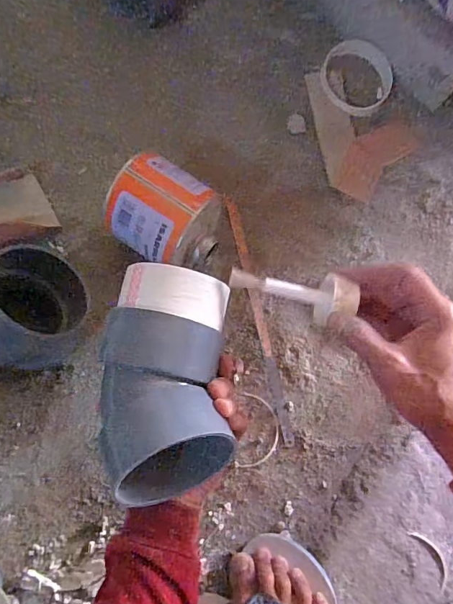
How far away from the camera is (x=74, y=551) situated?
46.1cm

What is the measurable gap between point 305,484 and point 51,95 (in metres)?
0.565

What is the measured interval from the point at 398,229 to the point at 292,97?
0.216m

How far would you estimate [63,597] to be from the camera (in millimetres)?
451

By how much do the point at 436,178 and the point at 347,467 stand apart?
0.384 metres

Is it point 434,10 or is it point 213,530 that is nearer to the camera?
point 213,530

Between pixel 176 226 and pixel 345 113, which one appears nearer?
pixel 176 226

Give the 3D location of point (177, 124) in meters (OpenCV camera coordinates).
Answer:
(-0.060, -0.217, 0.560)

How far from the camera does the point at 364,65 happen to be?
1.956 feet

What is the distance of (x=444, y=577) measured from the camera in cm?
44.4

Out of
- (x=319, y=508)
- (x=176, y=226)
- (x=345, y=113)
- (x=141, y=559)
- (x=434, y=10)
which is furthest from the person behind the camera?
(x=345, y=113)

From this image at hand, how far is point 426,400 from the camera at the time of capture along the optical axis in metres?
0.308

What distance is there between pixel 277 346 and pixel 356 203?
209 mm

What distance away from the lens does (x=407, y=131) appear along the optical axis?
58.4 cm

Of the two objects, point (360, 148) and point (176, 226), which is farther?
point (360, 148)

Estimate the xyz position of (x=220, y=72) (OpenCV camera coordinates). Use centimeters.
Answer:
(-0.8, -28.8, 58.2)

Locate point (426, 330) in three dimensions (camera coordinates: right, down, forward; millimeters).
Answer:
(148, 22, 320)

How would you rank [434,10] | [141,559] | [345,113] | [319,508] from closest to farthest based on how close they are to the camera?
[141,559] → [319,508] → [434,10] → [345,113]

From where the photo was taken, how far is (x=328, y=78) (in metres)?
0.593

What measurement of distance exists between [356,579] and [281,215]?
42.4 centimetres

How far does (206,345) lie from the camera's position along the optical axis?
0.339 m

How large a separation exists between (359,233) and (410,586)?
40.8 cm

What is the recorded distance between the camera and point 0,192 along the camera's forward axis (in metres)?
0.531
